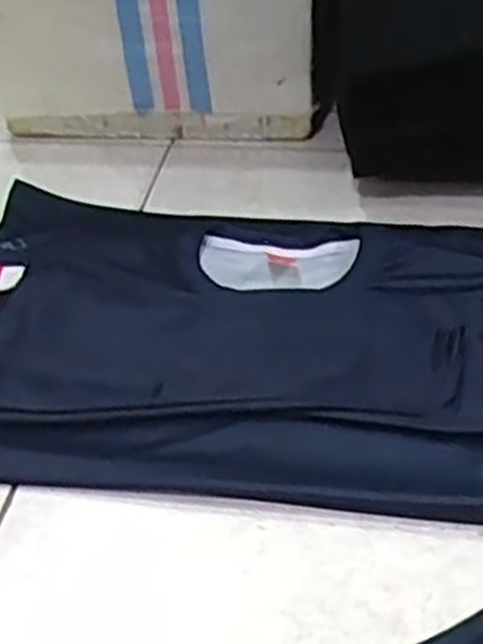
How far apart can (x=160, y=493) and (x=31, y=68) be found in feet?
2.09

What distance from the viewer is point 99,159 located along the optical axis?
107.3cm

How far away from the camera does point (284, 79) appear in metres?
1.06

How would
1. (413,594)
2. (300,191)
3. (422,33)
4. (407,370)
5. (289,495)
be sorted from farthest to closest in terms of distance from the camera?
(300,191), (422,33), (407,370), (289,495), (413,594)

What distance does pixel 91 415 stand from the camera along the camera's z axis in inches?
27.05

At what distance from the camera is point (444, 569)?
57.9cm

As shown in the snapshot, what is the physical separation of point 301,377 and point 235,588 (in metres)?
0.19

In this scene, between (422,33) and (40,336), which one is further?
(422,33)

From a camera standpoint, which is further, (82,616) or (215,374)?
(215,374)

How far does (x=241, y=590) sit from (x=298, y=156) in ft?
2.10

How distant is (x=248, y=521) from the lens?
2.028 ft

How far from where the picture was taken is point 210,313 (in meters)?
0.78

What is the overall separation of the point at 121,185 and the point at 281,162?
0.650 feet

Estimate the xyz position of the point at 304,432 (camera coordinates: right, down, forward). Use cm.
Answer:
(4.8, 8.4, 66.2)

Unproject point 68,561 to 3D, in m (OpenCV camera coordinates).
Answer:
(-0.119, 0.165, 0.599)

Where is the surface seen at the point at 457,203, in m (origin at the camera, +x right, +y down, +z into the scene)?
(0.248, -0.137, 0.996)

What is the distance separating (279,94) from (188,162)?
0.457ft

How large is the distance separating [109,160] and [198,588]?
0.64 m

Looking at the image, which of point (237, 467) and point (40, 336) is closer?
point (237, 467)

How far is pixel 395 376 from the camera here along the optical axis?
692 millimetres

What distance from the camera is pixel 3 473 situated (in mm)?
653

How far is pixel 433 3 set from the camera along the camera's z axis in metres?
0.84

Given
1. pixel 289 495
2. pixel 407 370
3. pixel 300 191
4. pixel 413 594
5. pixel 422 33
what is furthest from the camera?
pixel 300 191
